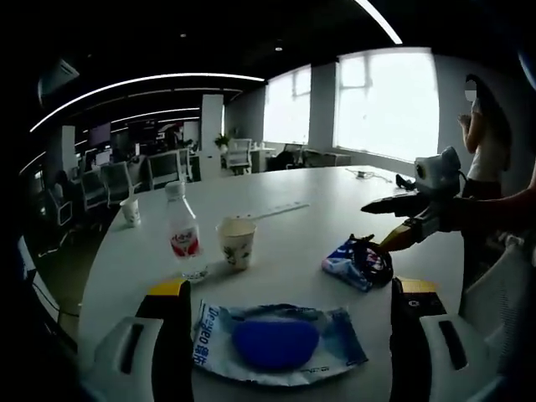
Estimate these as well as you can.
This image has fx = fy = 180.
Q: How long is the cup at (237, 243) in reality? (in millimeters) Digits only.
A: 89
